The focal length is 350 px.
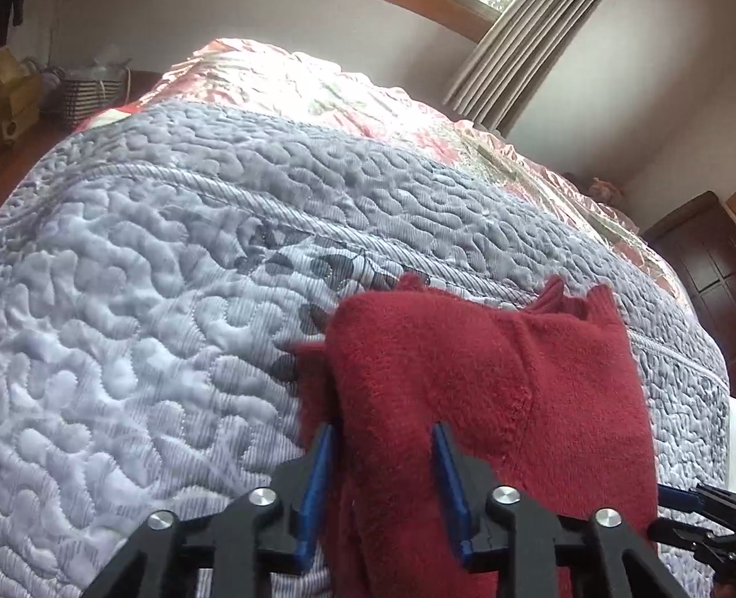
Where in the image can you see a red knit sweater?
(496,386)

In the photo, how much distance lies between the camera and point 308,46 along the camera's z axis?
126.0 cm

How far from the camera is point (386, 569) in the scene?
0.101m

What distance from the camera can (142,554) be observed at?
1.84 inches

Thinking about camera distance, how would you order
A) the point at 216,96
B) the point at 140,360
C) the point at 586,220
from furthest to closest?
1. the point at 586,220
2. the point at 216,96
3. the point at 140,360

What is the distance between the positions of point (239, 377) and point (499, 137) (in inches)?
65.94

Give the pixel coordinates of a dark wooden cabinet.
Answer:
[735,295]

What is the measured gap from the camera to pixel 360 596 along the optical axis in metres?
0.102

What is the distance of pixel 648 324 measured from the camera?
12.67 inches

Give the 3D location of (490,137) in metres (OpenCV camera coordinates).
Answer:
(0.424, -0.588, 1.093)

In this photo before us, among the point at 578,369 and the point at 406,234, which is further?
the point at 406,234

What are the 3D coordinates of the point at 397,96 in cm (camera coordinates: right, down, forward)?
(8.7, -65.5, 98.1)

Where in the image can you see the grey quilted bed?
(128,324)

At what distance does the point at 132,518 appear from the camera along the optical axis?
9.3 cm

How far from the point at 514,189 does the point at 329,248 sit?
914 mm

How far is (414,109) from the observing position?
0.954 metres

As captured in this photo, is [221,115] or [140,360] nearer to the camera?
[140,360]

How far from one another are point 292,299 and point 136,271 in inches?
3.67

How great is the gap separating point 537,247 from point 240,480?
31.0 cm

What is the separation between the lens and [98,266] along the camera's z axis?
0.503 feet

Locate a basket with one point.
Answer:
(88, 91)
